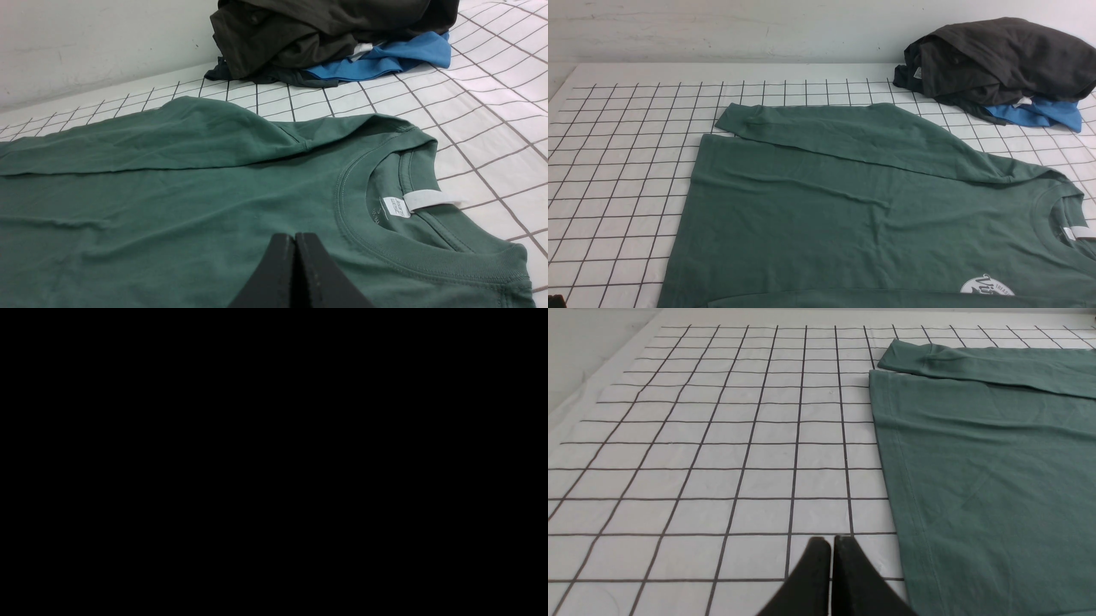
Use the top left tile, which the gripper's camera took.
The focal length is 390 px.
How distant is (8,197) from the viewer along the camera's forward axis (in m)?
0.515

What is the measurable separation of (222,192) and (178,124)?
152 millimetres

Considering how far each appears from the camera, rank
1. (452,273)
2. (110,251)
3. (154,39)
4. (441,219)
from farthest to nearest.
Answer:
(154,39), (110,251), (441,219), (452,273)

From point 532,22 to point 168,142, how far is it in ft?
1.798

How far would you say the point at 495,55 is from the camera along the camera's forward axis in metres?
0.510

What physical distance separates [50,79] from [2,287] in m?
0.549

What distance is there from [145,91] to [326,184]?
1.593 ft

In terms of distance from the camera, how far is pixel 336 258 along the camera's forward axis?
304 mm

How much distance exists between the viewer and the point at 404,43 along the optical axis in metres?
0.554

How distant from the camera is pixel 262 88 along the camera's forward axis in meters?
0.601

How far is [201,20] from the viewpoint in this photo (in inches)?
29.05

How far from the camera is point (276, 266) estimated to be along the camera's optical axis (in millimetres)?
93

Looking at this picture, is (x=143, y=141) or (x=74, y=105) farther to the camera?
(x=74, y=105)

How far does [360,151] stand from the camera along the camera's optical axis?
0.402 m

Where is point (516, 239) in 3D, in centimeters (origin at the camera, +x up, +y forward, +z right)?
(-5.5, 27.6, 16.6)

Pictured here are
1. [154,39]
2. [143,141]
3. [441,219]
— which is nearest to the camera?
[441,219]

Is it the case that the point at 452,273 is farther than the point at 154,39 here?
No

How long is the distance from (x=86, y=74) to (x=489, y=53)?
2.380ft

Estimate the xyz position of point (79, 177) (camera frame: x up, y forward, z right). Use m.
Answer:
(-0.022, 0.510, -0.264)

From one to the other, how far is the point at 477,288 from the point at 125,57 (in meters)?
0.740

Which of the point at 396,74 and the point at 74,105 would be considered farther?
the point at 74,105

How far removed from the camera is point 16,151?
0.581 metres

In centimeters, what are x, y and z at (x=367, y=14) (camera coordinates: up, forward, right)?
(20.6, 54.7, 11.9)
